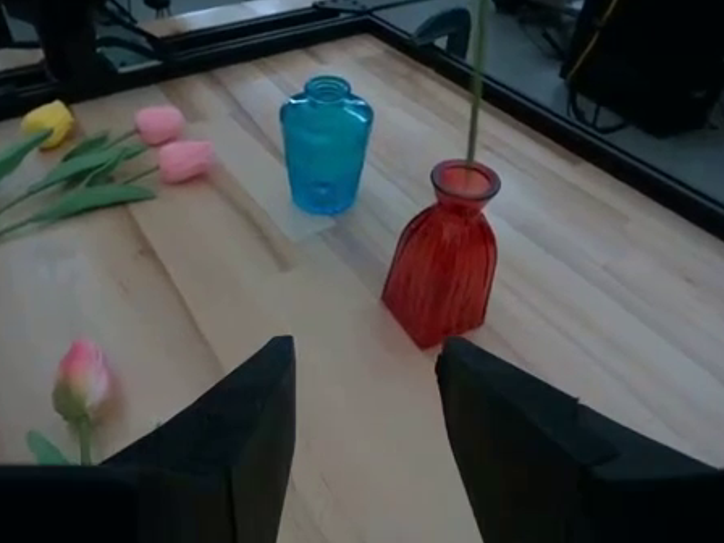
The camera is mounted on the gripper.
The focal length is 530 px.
Input: How wide must the gripper open to fit around the red vase?
Output: 5.7 cm.
